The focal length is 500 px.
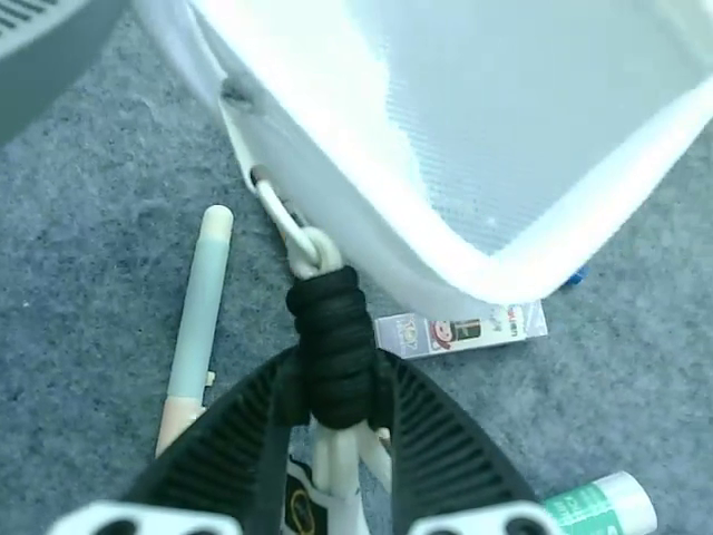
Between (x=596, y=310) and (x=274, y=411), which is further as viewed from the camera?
(x=596, y=310)

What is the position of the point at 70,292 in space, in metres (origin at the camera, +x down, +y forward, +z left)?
(0.009, 0.187, 0.110)

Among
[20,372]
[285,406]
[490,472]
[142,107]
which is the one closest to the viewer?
[490,472]

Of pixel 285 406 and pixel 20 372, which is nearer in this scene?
pixel 285 406

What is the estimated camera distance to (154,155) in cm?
19.9

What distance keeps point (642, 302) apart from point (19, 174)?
246 mm

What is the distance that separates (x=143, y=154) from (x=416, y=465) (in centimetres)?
16.8

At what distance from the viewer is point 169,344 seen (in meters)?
0.185

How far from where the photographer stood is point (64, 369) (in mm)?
181

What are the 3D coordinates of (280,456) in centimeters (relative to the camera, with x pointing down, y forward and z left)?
(3.7, 9.9, 1.8)

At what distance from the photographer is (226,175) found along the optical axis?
0.199 m

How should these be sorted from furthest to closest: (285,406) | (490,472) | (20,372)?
1. (20,372)
2. (285,406)
3. (490,472)

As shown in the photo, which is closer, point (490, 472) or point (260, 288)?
point (490, 472)

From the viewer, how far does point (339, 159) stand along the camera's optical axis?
0.319 feet

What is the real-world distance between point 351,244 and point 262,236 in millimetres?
92

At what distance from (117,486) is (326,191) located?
0.455 feet

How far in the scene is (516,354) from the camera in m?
0.187

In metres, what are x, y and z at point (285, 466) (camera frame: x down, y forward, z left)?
(0.039, 0.100, 0.017)

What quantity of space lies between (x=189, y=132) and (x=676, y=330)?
0.672 feet

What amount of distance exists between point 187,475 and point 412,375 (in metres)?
0.052

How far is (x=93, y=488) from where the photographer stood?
6.82 inches

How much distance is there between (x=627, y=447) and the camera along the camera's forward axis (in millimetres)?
182

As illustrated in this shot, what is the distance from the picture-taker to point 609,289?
0.637 ft
